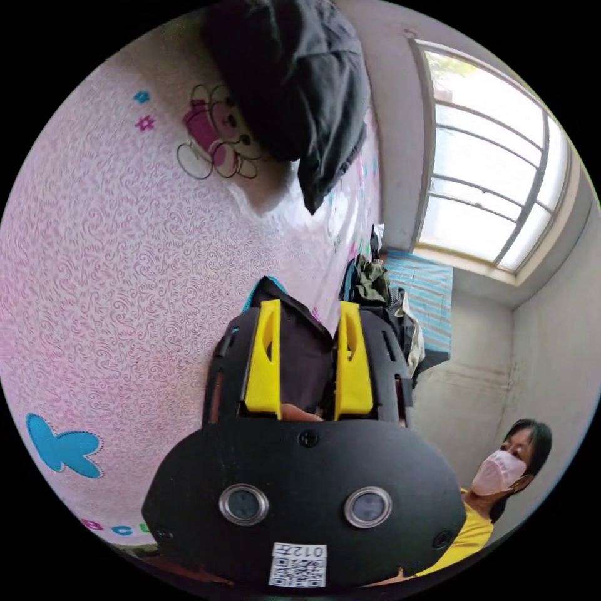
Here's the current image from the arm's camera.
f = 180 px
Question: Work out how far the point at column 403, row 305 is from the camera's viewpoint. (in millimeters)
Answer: 1251 millimeters.

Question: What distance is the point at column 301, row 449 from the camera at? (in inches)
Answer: 1.7 inches.

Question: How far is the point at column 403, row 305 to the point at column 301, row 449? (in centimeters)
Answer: About 144.3 centimeters apart.

